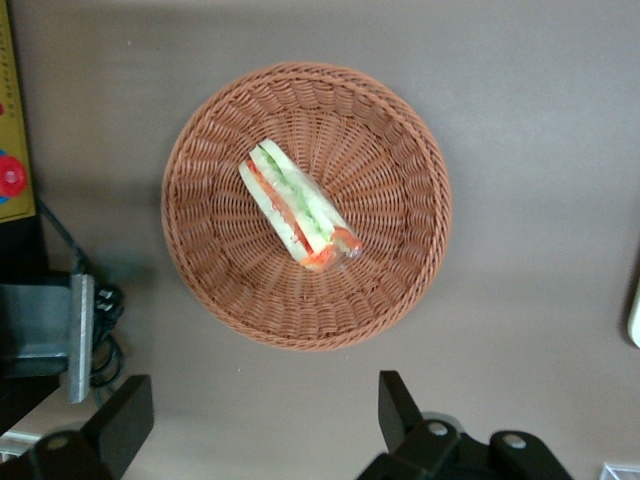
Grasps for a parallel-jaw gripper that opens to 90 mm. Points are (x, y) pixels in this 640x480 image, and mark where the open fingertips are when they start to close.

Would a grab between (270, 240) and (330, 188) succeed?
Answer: Yes

